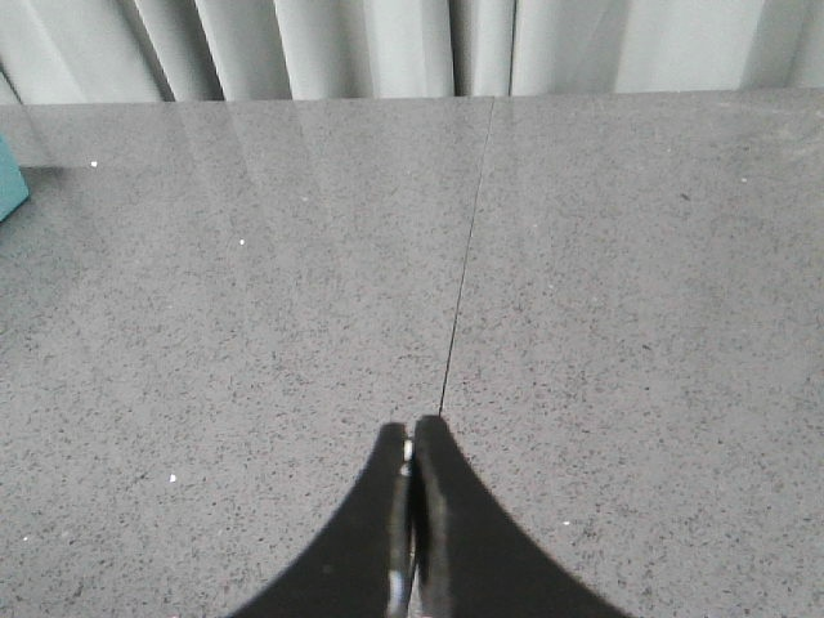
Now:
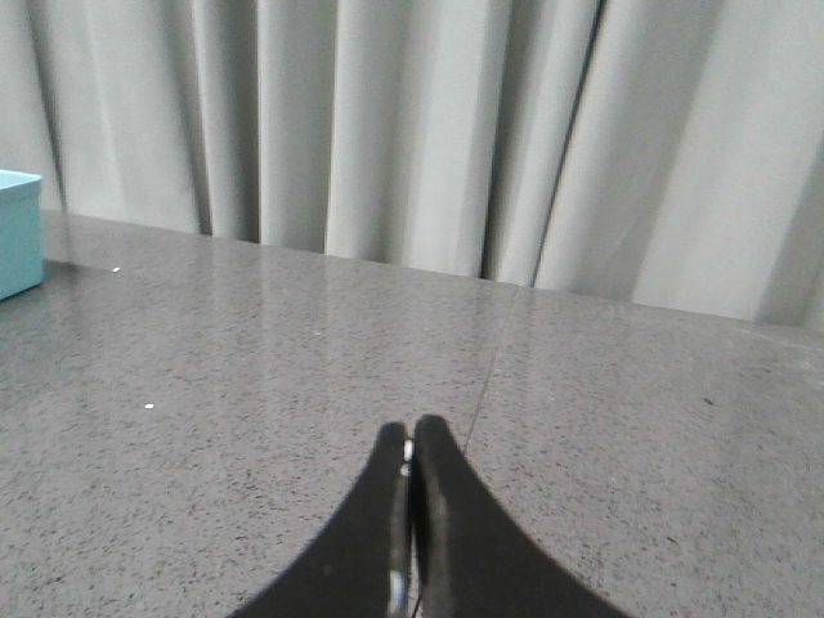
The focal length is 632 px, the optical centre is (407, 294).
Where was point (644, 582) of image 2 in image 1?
[622, 390]
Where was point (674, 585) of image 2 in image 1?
[647, 388]
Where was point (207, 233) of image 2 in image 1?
[170, 100]
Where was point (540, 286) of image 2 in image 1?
[517, 93]
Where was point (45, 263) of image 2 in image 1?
[24, 172]
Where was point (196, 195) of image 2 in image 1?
[145, 58]
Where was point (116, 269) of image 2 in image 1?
[94, 164]
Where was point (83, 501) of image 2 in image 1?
[141, 408]
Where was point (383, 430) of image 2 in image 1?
on the gripper
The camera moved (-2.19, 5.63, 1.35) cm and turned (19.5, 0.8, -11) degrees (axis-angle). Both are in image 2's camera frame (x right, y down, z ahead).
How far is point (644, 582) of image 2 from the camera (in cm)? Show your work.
In image 1: (622, 390)
Lens distortion: small
With the camera's turn undone = (622, 390) rotated by (-19.5, -0.8, 11) degrees = (593, 676)
Shift in y = 676 - 582 = 94 px
Pixels from centre = 676 - 294 = 382 px
Depth = (focal length × move down - pixels from centre × move ahead) / shift = (632 × 5.63 - 382 × 1.35) / 94 = (3558.16 - 515.7) / 94 = 3042.46 / 94 = 32.4 cm
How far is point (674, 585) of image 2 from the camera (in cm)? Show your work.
In image 1: (647, 388)
Lens distortion: small
With the camera's turn undone = (647, 388) rotated by (-19.5, -0.8, 11) degrees = (621, 679)
Shift in y = 679 - 585 = 94 px
Pixels from centre = 679 - 294 = 385 px
Depth = (focal length × move down - pixels from centre × move ahead) / shift = (632 × 5.63 - 385 × 1.35) / 94 = (3558.16 - 519.75) / 94 = 3038.41 / 94 = 32.3 cm
